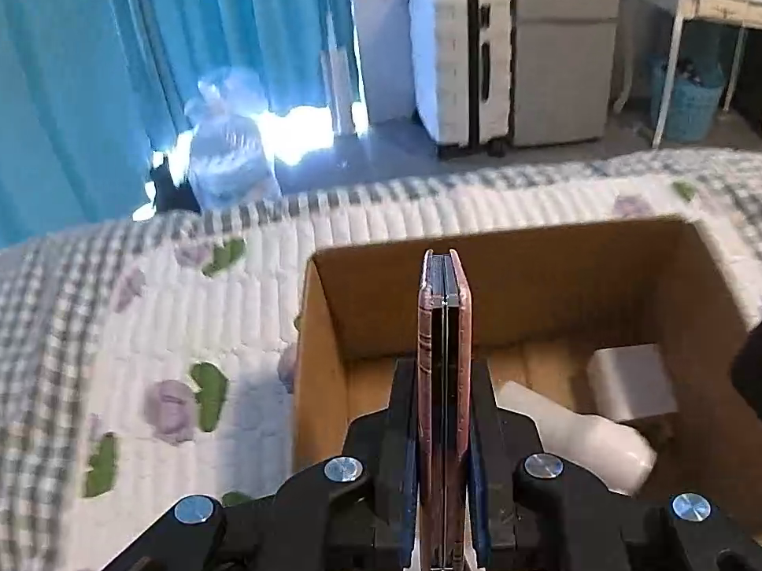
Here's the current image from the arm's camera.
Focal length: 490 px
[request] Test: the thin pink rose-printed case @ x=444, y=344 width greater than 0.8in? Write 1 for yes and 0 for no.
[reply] 0
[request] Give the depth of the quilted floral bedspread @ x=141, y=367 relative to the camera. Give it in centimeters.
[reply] Depth: 29.3cm.
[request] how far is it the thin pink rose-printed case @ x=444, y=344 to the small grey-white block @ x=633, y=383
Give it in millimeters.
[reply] roughly 234mm
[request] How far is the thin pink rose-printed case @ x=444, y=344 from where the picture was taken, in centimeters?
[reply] It's roughly 8.6cm from the lens.
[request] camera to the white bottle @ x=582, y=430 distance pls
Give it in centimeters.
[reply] The white bottle @ x=582, y=430 sits about 24.3cm away.
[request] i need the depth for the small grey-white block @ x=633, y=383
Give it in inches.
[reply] I'd estimate 10.9in.
